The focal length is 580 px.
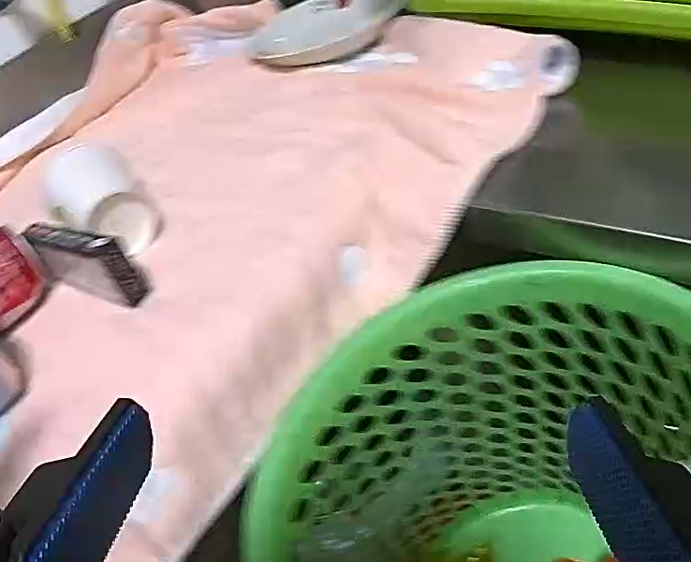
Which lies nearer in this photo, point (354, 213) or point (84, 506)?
point (84, 506)

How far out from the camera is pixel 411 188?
14.06 inches

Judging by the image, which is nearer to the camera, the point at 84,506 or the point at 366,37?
the point at 84,506

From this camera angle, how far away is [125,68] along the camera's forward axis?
26.74 inches

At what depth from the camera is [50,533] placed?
7.1 cm

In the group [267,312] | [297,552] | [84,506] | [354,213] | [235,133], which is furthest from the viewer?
[235,133]

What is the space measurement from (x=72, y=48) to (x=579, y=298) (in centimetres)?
67.6

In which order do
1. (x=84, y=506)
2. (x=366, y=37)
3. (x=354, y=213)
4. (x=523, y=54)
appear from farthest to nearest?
1. (x=366, y=37)
2. (x=523, y=54)
3. (x=354, y=213)
4. (x=84, y=506)

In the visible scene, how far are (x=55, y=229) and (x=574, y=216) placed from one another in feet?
1.06

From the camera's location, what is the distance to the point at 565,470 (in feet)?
1.35

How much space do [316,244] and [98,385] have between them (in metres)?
0.15

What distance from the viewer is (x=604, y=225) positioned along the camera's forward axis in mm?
296

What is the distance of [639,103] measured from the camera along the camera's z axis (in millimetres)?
376

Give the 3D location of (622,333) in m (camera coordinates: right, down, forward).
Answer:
(0.160, 0.032, 0.306)

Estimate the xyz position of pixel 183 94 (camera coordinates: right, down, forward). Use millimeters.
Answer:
(-179, -204, 594)

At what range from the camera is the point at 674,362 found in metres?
0.28

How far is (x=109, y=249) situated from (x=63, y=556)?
0.862 ft

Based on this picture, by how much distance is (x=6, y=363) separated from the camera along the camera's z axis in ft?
0.93

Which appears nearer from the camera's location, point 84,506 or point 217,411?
point 84,506

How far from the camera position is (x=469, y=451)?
401mm

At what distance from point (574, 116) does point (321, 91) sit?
222mm

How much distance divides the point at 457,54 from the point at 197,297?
0.30m

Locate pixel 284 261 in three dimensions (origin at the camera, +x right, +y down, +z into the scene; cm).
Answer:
(-3.5, -1.1, 33.1)
